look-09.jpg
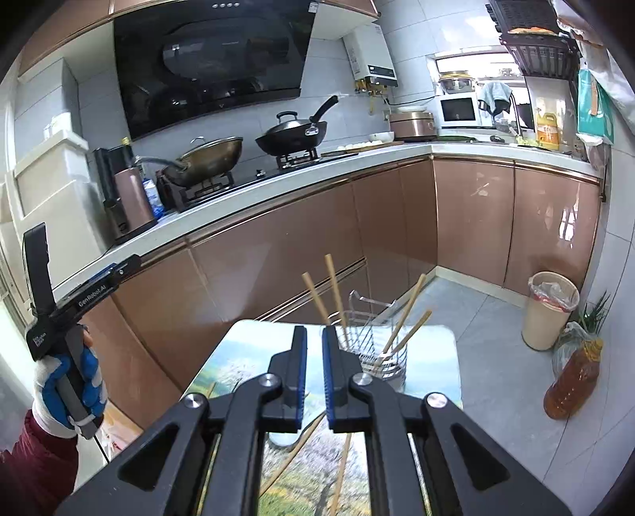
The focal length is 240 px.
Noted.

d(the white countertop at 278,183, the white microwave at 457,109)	142.3 cm.
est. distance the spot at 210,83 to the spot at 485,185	133.1 cm.
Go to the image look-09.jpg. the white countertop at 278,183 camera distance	65.4 cm.
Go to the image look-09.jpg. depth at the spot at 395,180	94.0 cm.
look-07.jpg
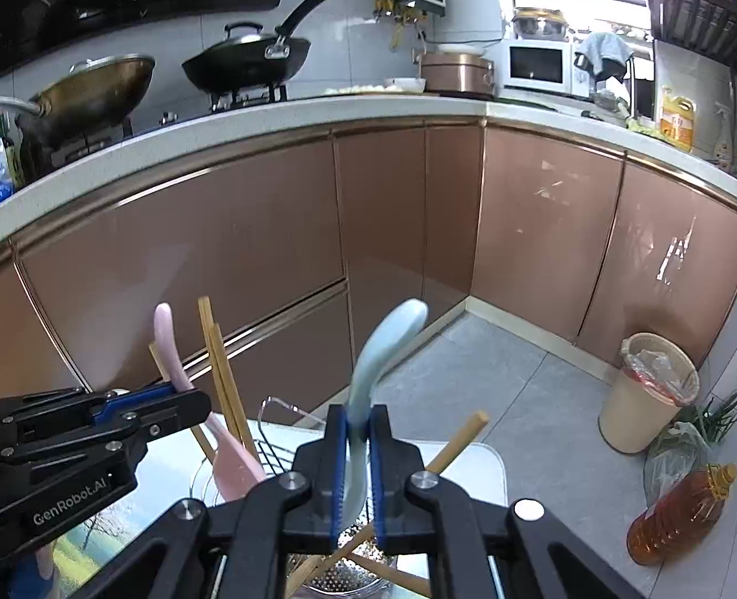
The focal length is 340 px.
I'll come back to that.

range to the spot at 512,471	75.4 cm.
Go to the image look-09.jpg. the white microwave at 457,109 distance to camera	116.1 cm.
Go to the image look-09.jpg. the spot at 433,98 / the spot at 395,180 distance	101.2 cm.
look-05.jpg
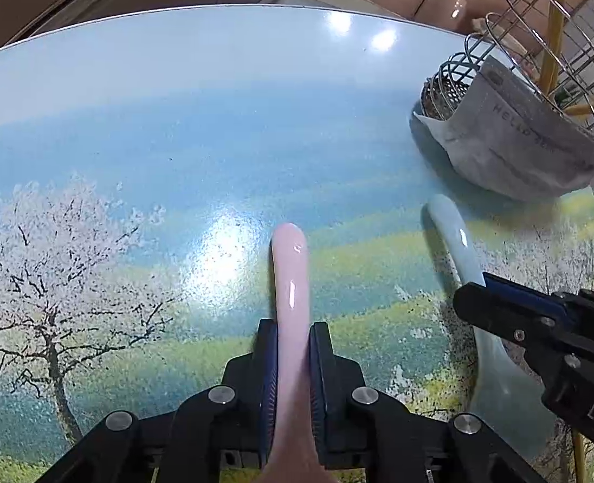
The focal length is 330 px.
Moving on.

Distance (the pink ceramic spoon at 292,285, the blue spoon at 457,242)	9.3 cm.
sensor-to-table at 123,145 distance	13.9 cm.
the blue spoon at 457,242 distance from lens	16.3 cm.
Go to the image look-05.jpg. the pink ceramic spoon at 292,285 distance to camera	13.3 cm.
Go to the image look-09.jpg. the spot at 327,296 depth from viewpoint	89.1 cm.
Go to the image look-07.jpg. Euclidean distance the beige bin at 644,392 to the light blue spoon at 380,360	88.3 cm.
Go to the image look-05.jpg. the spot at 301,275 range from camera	13.6 cm.
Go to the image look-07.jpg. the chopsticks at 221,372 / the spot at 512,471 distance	83.0 cm.
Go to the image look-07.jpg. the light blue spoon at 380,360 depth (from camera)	9.7 cm.
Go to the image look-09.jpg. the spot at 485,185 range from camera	88.5 cm.
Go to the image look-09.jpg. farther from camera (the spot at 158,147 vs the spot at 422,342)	The spot at 158,147.
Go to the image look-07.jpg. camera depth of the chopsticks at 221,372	20.6 cm.
